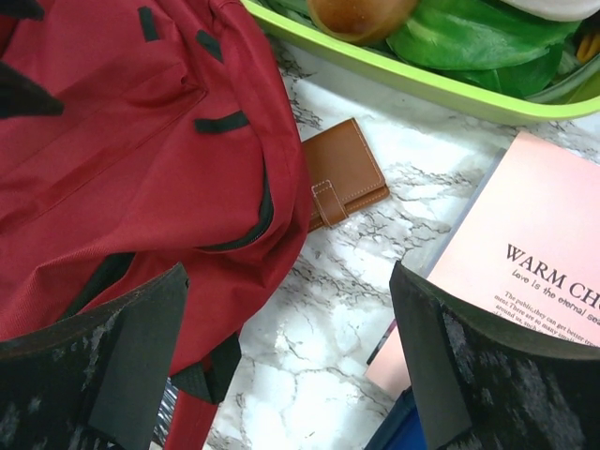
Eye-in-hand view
1. depth check: the brown wallet at pixel [342, 183] vs the spot at pixel [229, 37], which is farther
That's the brown wallet at pixel [342, 183].
2. Judge whether the pink book at pixel [525, 263] lies more than 51cm away from the camera. Return a boolean.
false
3. The spot at pixel [398, 392] or the spot at pixel [337, 435], which one's closer?
The closer one is the spot at pixel [398, 392].
4. In this picture, how far from the camera is the spot at pixel [539, 303]?
The depth is 25.3cm.
5. Tell me the distance between the brown wallet at pixel [342, 183] and the spot at pixel [398, 392].
Looks like 17.1cm.
6. So how far away from us is the spot at pixel [528, 168] in this picture?
It's about 26.3cm away.
